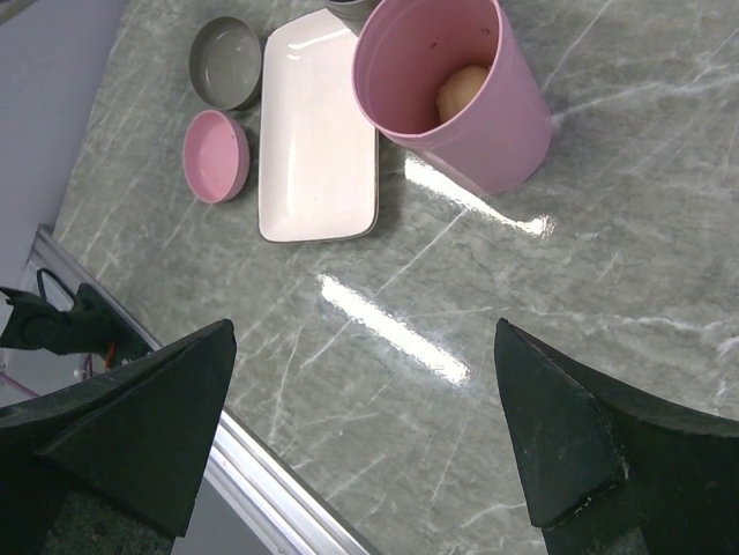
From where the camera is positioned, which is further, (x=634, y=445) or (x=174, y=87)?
(x=174, y=87)

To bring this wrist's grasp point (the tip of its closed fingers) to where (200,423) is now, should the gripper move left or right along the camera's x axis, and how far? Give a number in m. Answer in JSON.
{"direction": "left", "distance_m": 0.042}

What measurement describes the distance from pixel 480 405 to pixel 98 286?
63.4cm

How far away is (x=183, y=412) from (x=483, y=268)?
1.100ft

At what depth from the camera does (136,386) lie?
0.299ft

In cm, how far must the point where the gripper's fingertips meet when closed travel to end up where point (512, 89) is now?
21.1

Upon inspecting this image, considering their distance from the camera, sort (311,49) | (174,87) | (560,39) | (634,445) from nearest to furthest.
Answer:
1. (634,445)
2. (560,39)
3. (311,49)
4. (174,87)

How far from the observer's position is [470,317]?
41.4cm

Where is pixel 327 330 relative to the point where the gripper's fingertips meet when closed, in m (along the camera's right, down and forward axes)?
(-0.050, 0.041, 0.344)

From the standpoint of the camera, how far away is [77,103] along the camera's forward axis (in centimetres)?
77.6

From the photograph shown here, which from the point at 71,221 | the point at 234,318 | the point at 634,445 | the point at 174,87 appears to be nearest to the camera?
the point at 634,445

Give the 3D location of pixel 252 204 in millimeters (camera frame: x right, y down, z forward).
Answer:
(-156, -88, 562)

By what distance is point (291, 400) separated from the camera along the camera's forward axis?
1.676ft

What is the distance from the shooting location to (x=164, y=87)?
670mm

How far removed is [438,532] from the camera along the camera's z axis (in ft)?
1.363

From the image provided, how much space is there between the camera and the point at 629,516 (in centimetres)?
6.9

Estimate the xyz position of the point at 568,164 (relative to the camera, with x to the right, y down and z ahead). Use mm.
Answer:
(160, -93, 380)

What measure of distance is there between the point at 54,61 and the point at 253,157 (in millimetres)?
447

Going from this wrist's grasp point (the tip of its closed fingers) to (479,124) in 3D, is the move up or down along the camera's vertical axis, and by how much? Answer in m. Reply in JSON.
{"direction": "up", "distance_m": 0.112}

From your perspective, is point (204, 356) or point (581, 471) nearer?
point (581, 471)

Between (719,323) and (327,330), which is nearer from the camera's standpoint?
(719,323)

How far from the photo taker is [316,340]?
498 mm

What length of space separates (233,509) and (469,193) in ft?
1.497

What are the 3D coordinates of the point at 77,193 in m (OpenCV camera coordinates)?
(-0.517, -0.140, 0.775)

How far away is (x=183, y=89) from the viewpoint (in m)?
0.646

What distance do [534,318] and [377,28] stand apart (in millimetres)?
257

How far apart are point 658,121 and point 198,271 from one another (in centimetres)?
53.7
